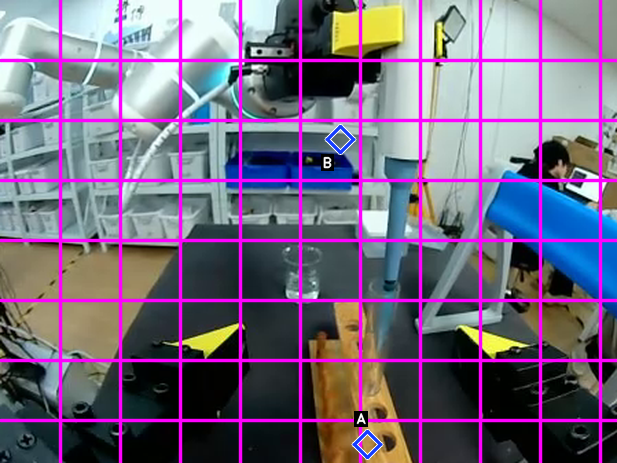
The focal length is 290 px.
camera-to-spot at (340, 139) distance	2.3 m
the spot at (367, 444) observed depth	0.2 m
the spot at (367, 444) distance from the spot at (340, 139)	2.4 m
